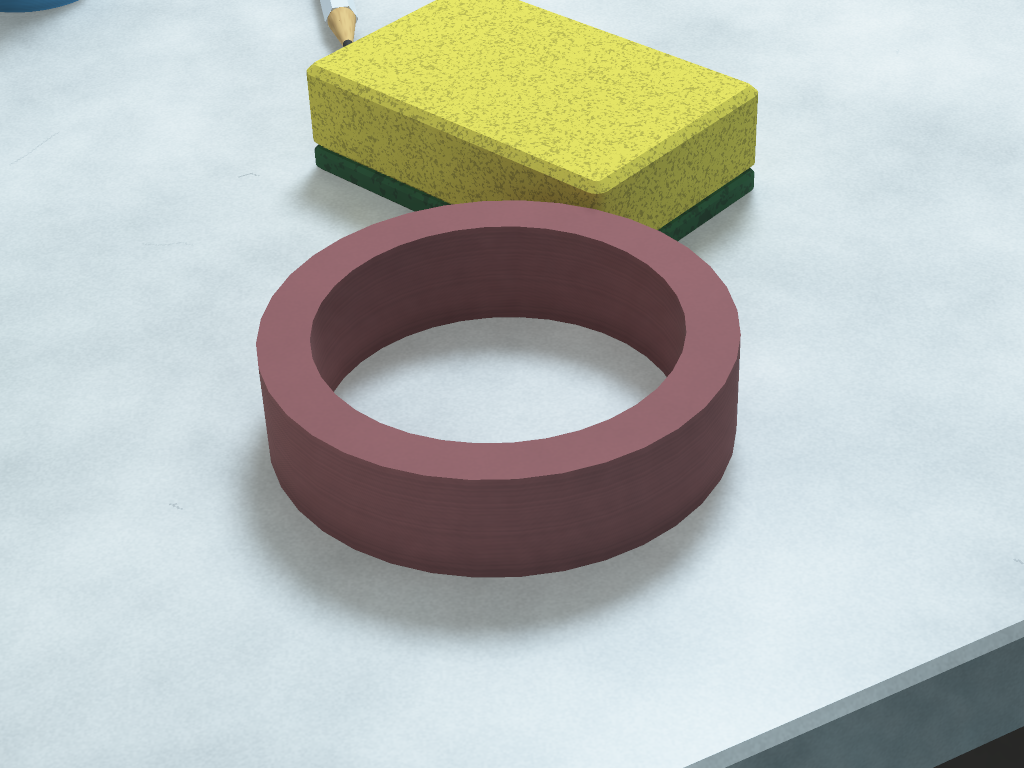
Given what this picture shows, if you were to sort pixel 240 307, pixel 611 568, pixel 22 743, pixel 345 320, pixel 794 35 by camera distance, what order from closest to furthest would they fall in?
1. pixel 22 743
2. pixel 611 568
3. pixel 345 320
4. pixel 240 307
5. pixel 794 35

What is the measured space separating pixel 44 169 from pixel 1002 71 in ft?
0.830

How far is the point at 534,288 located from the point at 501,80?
62mm

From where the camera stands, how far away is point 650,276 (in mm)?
422

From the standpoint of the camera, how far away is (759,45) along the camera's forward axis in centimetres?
55.1

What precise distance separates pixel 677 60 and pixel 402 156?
71 millimetres

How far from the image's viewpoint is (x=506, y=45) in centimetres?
49.3

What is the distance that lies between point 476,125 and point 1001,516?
0.499 ft

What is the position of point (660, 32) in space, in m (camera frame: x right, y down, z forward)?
(0.041, -0.098, 0.559)

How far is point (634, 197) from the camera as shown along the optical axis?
1.473 feet

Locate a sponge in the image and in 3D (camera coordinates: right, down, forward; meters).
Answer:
(532, 117), at (0.005, -0.062, 0.463)

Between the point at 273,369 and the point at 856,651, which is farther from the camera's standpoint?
the point at 273,369

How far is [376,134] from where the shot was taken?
48.1cm

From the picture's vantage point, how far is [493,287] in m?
0.445

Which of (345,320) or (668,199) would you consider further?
(668,199)

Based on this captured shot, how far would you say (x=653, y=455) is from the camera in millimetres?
375

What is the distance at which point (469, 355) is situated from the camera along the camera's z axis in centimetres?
43.8

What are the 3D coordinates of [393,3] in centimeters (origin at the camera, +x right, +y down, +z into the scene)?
(-3.4, -11.0, 57.9)
